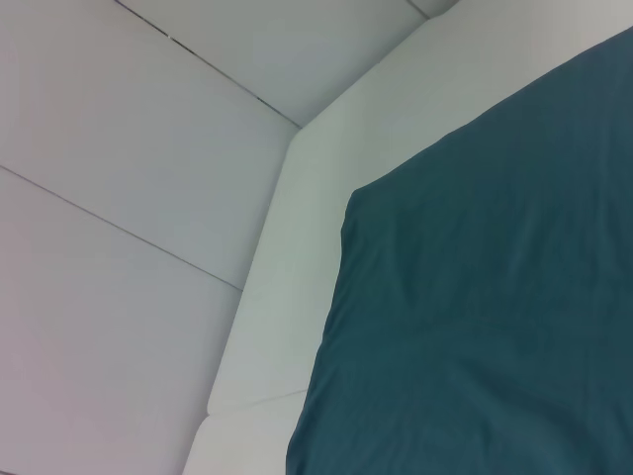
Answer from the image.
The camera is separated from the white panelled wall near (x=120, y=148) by 0.997 meters.
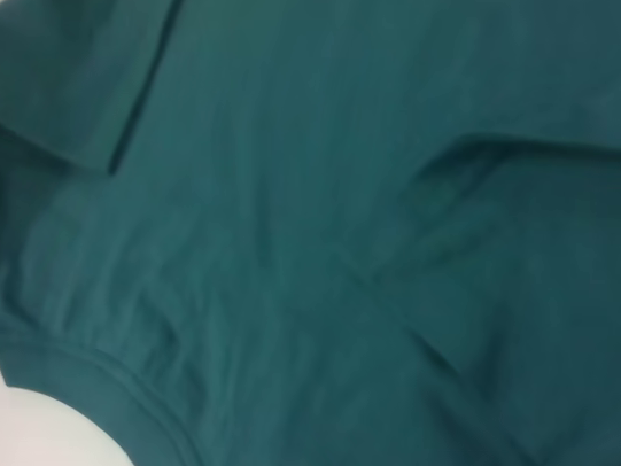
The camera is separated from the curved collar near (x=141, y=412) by 0.303 meters.
